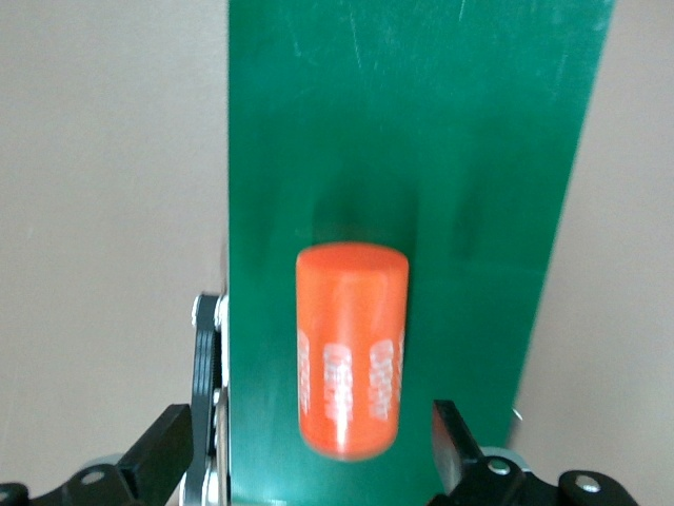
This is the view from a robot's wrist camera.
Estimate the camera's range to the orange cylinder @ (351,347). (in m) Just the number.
0.158

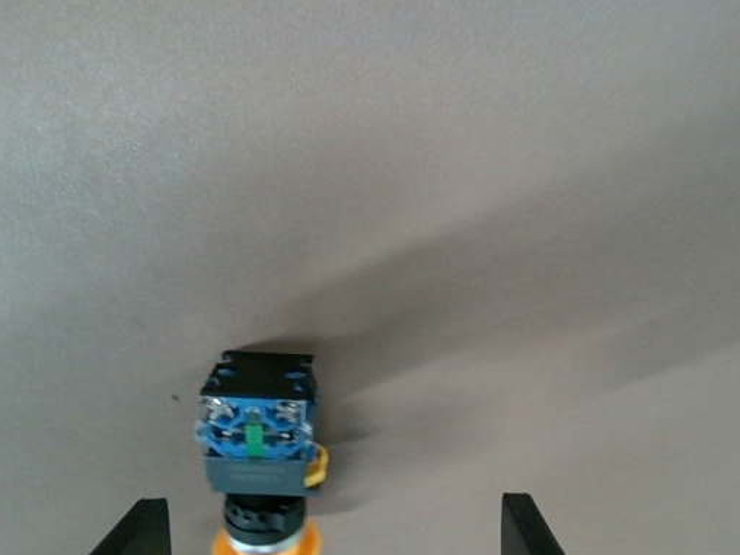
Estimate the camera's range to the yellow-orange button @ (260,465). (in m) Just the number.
0.182

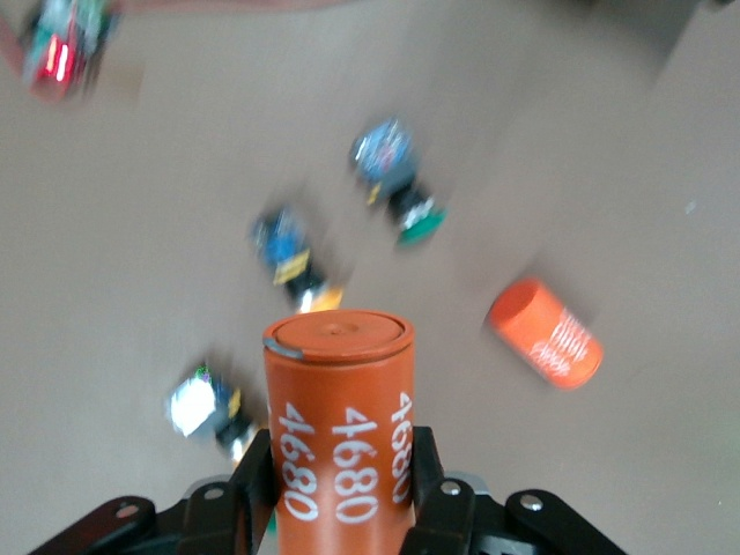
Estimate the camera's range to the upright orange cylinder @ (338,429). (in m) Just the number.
0.118

